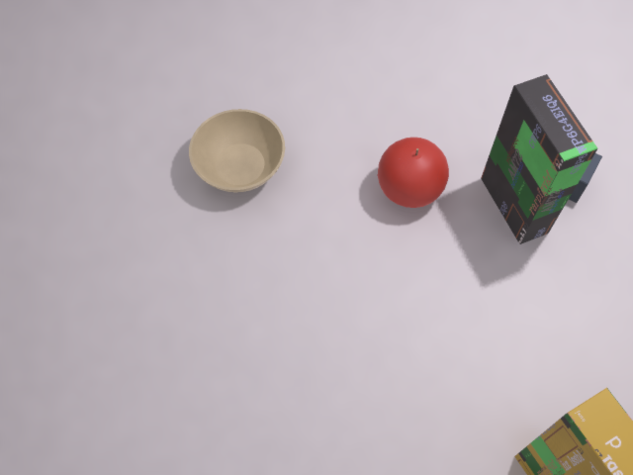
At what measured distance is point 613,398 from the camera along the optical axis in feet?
1.89

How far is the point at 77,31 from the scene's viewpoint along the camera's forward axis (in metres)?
0.98

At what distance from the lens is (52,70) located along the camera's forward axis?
952mm

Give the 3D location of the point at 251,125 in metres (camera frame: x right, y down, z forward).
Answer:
(-0.077, -0.133, 0.884)

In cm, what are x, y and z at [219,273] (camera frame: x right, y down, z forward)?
(-10.7, 4.0, 82.2)

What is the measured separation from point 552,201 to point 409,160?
153 mm

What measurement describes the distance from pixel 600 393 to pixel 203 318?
1.341ft

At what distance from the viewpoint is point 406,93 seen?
0.93 meters

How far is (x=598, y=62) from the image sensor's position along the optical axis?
94.7 cm

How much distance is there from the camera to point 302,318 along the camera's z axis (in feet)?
2.62

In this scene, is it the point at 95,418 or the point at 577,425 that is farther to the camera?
the point at 95,418

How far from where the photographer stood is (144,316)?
0.80m

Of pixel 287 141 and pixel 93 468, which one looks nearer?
pixel 93 468

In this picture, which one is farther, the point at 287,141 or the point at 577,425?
the point at 287,141

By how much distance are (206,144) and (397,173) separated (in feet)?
0.76

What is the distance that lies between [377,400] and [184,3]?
58.9cm

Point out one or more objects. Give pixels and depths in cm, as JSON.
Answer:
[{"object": "box", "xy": [536, 158], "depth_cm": 72.5}]

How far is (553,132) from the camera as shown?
69.2cm
